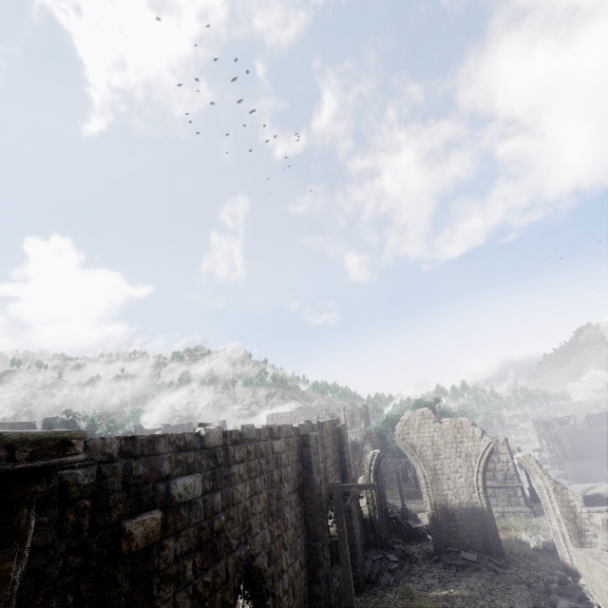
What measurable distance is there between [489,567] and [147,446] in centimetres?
1841

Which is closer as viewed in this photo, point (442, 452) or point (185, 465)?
point (185, 465)

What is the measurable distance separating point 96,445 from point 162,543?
6.82 ft

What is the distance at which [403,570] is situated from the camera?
15375 millimetres

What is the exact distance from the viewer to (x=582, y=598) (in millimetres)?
11586

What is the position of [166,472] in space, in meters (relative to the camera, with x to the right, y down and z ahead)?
(-2.39, 2.94, 5.29)

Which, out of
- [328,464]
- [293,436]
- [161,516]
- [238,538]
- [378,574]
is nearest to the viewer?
[161,516]

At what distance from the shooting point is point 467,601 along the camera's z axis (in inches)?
476

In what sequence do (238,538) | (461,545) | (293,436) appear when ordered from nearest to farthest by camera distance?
(238,538)
(293,436)
(461,545)

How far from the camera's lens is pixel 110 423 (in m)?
37.0

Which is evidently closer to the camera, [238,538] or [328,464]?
[238,538]

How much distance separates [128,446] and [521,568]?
20.2 metres

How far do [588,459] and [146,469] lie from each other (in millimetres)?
98249

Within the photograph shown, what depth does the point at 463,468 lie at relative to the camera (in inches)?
692

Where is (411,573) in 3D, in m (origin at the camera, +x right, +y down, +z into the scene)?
(5.41, 13.51, 15.25)

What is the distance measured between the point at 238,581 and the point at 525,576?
52.8 feet

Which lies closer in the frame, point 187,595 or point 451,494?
point 187,595

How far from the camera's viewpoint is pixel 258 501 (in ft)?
25.6

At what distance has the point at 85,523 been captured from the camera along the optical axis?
3.66 m

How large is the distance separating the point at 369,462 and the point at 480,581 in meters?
7.21

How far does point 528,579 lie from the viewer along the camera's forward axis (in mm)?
14070

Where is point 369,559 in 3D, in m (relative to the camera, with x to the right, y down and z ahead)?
(3.42, 13.43, 16.00)

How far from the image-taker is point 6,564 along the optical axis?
2.10 meters
